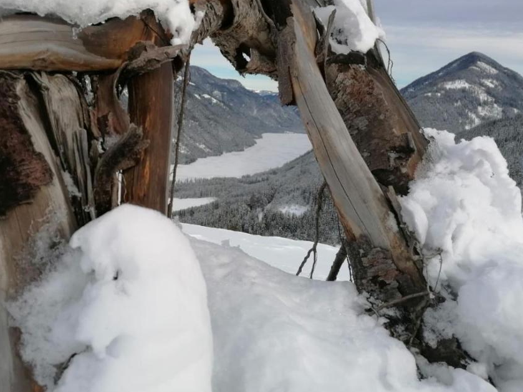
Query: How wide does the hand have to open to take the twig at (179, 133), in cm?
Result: 1.0 centimeters
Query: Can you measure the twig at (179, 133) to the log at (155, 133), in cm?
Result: 15.9 centimeters
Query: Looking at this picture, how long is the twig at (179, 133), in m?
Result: 0.547 meters
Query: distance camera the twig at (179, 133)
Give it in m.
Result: 2.056 meters
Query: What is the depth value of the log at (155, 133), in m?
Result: 1.915 meters
